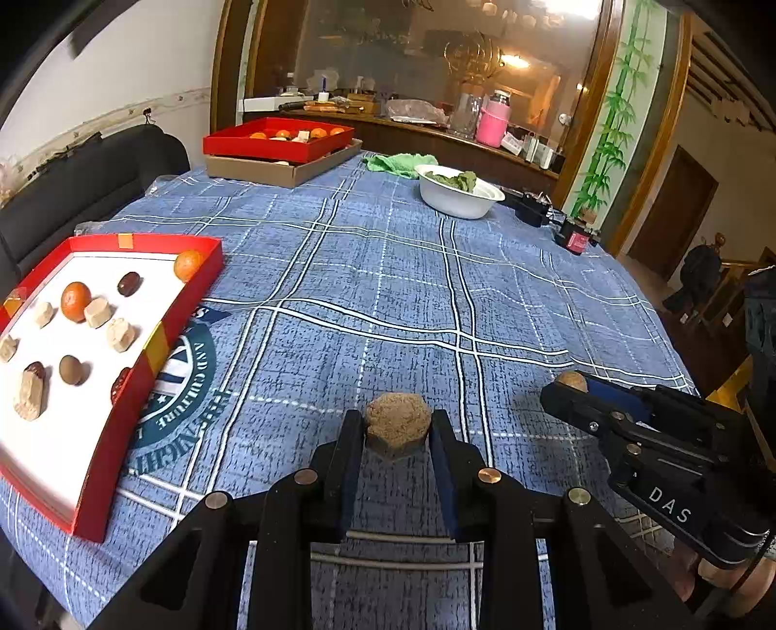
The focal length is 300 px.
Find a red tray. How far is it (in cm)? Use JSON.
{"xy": [233, 143], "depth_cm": 38.5}
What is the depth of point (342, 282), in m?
0.260
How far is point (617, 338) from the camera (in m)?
0.297
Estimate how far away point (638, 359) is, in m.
0.276
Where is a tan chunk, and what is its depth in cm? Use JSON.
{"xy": [397, 418], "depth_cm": 11.5}
